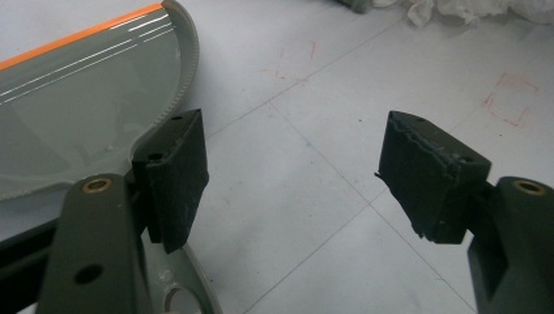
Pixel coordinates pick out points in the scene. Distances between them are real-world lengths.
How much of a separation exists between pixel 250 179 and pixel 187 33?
0.119 metres

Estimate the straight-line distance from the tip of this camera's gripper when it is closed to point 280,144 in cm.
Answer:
6.9

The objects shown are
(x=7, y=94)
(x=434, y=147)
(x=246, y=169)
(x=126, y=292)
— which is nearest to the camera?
(x=126, y=292)

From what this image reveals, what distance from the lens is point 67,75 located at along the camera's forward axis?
0.200 m

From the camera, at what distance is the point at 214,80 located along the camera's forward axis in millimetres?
202

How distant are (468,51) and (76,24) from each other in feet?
1.025

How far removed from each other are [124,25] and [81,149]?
0.111 meters

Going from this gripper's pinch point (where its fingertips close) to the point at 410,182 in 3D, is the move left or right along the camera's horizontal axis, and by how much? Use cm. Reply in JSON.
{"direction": "right", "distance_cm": 4.0}

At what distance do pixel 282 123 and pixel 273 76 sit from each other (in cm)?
4.2

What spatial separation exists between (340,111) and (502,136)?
104 millimetres

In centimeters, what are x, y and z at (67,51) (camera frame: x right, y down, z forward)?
(-15.6, -7.8, 20.9)

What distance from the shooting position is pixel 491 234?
0.224ft

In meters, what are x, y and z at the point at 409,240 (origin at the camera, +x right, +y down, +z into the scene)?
(0.070, 0.044, 0.149)

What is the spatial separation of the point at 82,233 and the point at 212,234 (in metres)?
0.093

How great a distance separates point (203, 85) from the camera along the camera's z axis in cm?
19.9

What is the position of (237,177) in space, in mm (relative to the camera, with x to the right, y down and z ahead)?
(-23, 12, 166)

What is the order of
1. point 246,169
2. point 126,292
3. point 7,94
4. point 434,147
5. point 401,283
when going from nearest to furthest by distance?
point 126,292 < point 434,147 < point 401,283 < point 246,169 < point 7,94

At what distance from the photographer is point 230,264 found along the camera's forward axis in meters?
0.143

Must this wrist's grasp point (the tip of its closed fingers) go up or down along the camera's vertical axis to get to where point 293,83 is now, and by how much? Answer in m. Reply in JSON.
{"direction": "up", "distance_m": 0.048}

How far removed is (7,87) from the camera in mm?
193

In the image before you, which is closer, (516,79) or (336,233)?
(336,233)

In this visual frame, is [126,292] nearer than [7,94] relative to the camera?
Yes

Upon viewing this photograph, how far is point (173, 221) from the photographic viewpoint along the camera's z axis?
0.081 m

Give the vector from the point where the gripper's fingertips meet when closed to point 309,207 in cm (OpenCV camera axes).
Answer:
(1.3, 3.2, 5.0)

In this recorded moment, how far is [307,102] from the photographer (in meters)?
0.193

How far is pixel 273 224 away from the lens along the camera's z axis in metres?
0.153

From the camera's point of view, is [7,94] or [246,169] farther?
[7,94]
